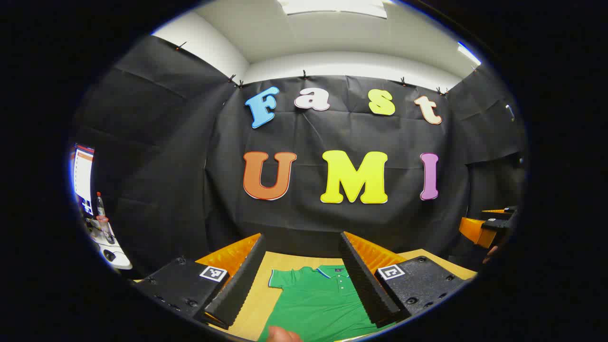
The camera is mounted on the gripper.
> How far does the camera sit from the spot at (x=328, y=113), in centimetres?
84 cm
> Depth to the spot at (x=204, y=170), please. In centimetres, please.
80 cm
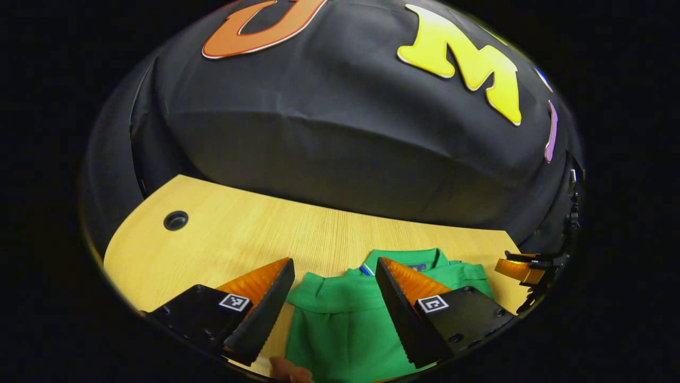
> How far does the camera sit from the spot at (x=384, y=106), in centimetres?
21 cm
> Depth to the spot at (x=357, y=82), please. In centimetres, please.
19 cm
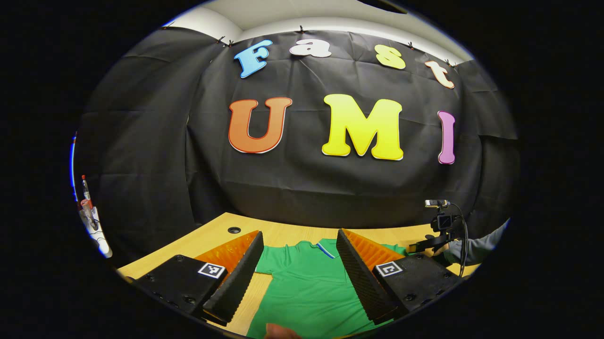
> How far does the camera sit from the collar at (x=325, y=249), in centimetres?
41 cm
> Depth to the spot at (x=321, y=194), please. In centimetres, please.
56 cm
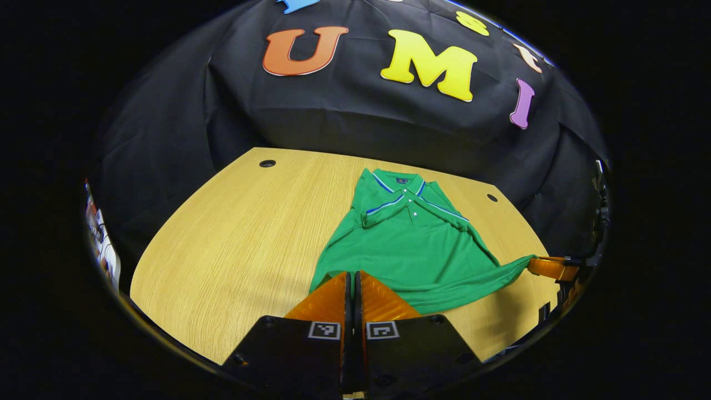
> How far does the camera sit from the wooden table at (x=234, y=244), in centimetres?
24 cm
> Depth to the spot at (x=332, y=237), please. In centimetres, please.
28 cm
